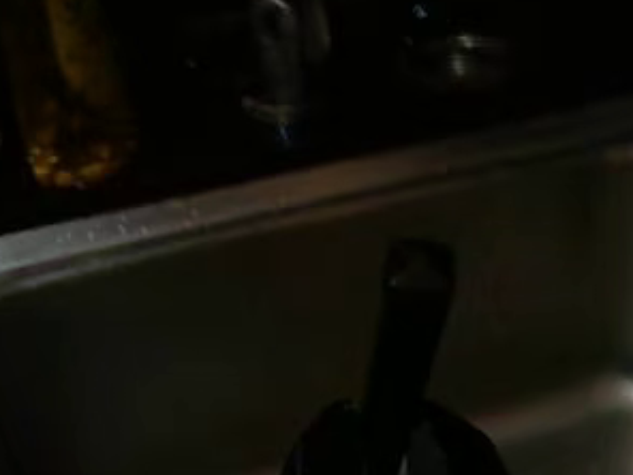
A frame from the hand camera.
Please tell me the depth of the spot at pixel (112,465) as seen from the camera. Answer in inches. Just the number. 20
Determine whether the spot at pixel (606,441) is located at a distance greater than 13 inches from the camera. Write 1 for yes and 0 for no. 1
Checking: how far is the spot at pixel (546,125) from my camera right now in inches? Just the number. 21
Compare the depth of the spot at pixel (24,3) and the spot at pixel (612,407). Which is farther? spot at pixel (612,407)
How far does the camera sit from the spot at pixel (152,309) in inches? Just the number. 19
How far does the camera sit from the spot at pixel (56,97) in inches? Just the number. 18
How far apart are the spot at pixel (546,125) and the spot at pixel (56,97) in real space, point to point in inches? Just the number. 11
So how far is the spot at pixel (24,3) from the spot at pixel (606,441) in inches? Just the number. 17
